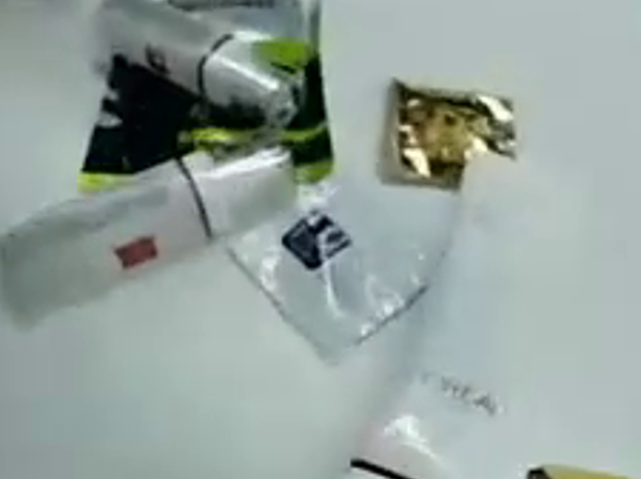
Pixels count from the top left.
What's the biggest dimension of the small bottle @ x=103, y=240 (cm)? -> 12.6 cm.
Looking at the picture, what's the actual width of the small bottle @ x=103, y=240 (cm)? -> 3.4 cm.
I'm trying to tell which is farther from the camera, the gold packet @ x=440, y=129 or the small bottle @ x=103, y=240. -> The gold packet.
